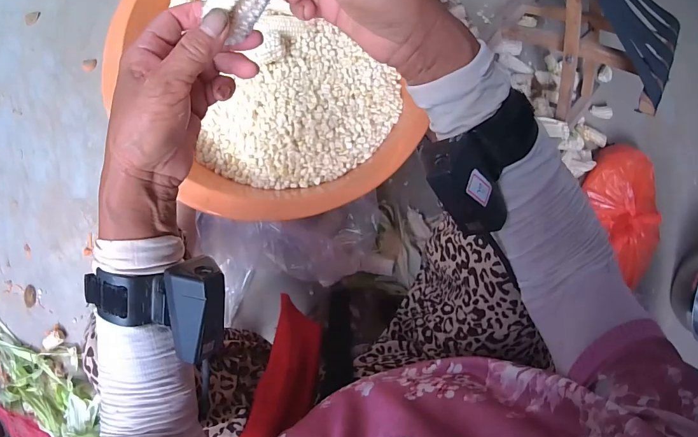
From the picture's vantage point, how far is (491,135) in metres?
0.23

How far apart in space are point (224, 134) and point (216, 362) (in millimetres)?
358

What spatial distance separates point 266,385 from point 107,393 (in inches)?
7.25

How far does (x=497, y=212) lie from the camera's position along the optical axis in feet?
0.78

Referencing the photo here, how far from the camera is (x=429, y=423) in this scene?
0.815 ft

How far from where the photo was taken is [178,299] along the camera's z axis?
0.705 ft

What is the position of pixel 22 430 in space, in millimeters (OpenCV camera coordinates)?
(-809, 610, 652)

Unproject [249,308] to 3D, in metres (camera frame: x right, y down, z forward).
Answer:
(-0.186, 0.175, 0.722)

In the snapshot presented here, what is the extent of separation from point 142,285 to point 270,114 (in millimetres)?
403

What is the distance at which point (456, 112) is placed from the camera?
0.23 meters

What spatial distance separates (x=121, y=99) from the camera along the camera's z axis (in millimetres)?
190

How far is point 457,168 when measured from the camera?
206 millimetres

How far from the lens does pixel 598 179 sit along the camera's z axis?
72.9cm

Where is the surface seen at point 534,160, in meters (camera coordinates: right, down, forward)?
(0.124, -0.034, 0.236)

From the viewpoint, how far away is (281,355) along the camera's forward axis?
1.391 ft
